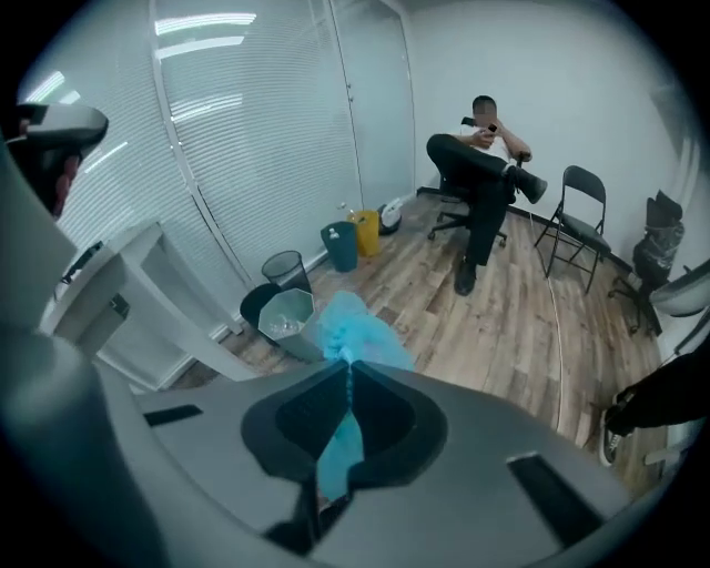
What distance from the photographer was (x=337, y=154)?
3.099ft

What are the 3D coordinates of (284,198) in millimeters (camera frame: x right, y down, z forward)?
(-382, -450, 827)

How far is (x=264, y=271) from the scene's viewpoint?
0.86 m

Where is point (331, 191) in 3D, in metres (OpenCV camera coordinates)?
(-0.154, -0.594, 1.039)

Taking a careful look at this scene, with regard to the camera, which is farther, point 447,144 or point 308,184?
point 308,184

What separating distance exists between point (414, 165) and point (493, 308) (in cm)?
177.6

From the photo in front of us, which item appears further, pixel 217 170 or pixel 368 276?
pixel 368 276

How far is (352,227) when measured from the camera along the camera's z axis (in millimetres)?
1003

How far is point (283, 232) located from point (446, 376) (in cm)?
107.8

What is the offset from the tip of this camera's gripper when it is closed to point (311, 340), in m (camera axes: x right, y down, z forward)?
(-0.152, 0.169, 0.480)

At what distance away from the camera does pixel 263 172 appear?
681mm

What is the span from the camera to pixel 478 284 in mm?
851

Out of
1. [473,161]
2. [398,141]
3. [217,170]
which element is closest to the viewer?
[217,170]

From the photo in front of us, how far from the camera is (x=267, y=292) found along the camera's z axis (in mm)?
780

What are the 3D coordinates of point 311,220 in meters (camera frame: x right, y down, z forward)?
(-0.275, -0.383, 1.019)

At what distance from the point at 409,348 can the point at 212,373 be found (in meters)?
1.04

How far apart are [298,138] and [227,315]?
1045 mm

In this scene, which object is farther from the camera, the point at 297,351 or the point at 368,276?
the point at 368,276

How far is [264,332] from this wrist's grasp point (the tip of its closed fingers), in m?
0.58

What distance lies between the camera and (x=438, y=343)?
66.3cm

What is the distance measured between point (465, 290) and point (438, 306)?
187mm

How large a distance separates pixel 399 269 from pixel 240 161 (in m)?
1.04

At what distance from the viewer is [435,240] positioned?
121.8cm

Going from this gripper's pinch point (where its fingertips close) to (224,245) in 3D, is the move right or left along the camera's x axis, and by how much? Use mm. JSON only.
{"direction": "left", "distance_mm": 618}

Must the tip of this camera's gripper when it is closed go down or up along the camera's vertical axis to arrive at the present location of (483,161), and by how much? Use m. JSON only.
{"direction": "up", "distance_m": 0.608}

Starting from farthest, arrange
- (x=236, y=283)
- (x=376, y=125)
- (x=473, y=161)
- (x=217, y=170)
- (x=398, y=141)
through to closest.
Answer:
(x=398, y=141) > (x=376, y=125) > (x=236, y=283) > (x=473, y=161) > (x=217, y=170)

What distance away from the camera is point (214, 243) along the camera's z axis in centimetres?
64.5
